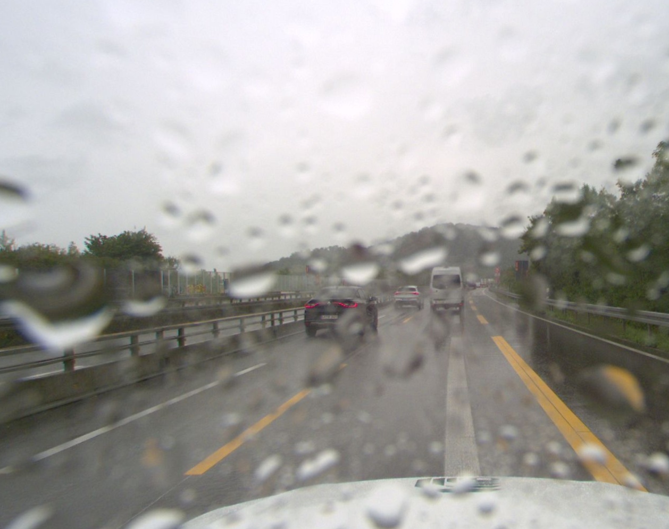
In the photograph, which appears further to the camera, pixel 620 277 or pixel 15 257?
pixel 15 257

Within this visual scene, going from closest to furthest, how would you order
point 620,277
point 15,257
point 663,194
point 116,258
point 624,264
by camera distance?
point 663,194
point 624,264
point 620,277
point 15,257
point 116,258

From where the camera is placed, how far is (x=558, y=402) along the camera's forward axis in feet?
19.5

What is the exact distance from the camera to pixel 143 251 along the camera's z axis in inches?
2710

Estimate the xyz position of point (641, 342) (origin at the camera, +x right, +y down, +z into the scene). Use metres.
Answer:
(7.81, 1.95, 11.70)

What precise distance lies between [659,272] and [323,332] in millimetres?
16753

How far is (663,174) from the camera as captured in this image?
19101mm

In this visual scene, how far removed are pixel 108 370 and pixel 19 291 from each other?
48.3 meters

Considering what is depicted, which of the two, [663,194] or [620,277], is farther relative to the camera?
[620,277]

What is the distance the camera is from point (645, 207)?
18850 mm

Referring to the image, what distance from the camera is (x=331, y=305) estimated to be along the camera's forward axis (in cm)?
1525

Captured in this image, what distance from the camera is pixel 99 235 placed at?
70717 millimetres

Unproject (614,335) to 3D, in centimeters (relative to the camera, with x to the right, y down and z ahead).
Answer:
(824, 206, 1371)

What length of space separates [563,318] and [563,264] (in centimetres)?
1885

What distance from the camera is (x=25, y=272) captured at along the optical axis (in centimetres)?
5274

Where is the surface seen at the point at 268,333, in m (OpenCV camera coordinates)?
(-1.69, 1.99, 15.57)

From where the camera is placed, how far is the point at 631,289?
895 inches

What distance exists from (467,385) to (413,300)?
89.8 feet

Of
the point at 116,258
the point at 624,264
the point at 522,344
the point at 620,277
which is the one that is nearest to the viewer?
the point at 624,264

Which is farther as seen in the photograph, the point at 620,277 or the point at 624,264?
the point at 620,277

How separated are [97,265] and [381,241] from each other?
1232 inches

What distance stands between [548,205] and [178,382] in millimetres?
40622

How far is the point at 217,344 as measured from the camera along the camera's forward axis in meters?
12.5
